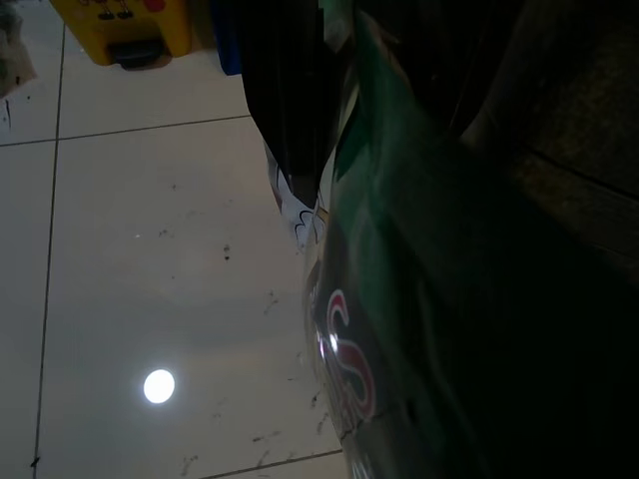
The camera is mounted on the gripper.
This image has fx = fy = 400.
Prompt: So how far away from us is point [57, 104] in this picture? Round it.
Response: 0.59 meters.

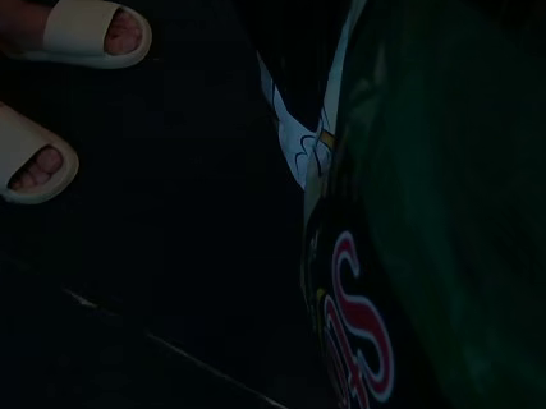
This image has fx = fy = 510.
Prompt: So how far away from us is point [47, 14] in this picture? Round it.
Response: 0.67 meters.

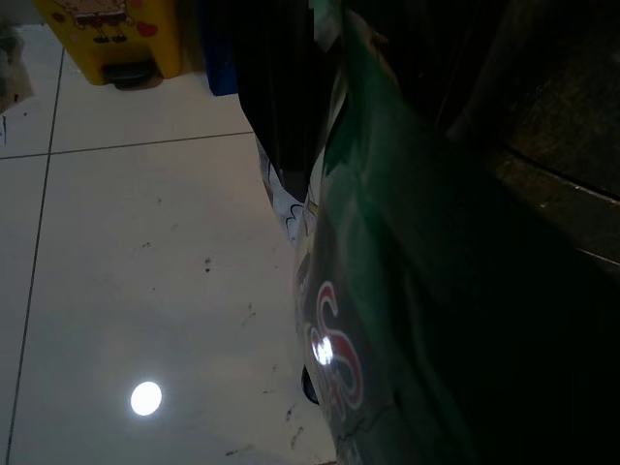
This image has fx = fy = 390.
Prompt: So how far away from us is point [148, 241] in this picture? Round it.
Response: 0.54 meters.

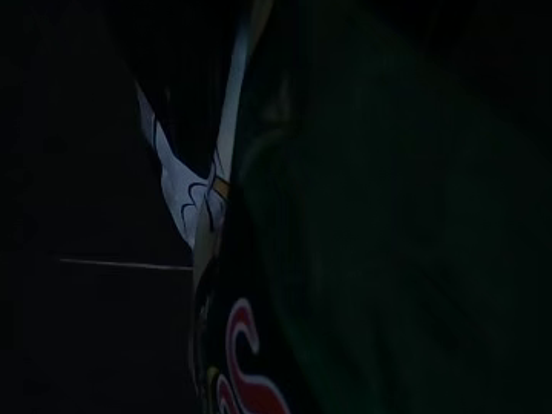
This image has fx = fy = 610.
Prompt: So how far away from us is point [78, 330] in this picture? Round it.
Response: 0.51 meters.

